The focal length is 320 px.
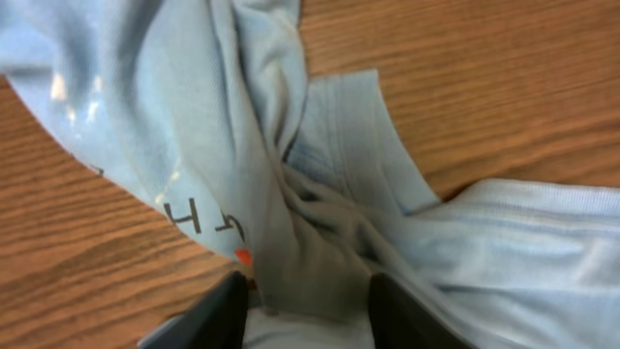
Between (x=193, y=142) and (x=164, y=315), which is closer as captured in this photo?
(x=193, y=142)

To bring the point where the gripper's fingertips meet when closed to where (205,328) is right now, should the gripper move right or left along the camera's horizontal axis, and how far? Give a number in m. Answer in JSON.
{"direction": "left", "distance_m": 0.019}

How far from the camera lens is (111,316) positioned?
0.490 ft

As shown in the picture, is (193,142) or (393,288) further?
(193,142)

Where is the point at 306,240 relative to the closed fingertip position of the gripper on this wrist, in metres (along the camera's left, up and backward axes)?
(0.000, 0.009, -0.023)

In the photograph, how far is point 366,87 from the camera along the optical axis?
0.145 metres

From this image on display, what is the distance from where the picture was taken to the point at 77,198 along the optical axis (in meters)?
0.149

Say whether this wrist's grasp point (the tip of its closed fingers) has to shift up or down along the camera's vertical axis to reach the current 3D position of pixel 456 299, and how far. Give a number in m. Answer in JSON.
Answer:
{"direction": "down", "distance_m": 0.020}

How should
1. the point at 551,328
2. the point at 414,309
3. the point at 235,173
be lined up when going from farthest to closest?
the point at 551,328 → the point at 235,173 → the point at 414,309

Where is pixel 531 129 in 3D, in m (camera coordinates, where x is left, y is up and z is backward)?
(-0.104, 0.020, -0.145)

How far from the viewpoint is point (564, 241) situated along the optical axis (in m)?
0.136

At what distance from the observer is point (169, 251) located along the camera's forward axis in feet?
0.487

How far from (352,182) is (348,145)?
17 millimetres

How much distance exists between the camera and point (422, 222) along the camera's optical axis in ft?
0.449

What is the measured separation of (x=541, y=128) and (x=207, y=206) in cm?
15.1

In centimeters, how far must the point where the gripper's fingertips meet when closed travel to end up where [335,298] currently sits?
2.6

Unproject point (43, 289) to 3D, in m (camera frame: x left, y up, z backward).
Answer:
(0.127, -0.056, -0.150)

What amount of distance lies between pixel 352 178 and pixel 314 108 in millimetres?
37

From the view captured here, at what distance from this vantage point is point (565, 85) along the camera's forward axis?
0.144m

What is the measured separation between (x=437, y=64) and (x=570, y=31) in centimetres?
6.3

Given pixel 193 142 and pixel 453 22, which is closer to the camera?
pixel 193 142

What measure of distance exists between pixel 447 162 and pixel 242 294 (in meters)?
0.108

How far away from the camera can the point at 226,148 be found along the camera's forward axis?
111 millimetres

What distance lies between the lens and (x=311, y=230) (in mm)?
123

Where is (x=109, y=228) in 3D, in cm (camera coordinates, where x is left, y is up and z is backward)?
(9.4, -2.6, -14.9)

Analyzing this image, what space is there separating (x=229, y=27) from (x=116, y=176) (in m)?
0.076

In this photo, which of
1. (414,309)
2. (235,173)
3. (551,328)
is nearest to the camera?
(414,309)
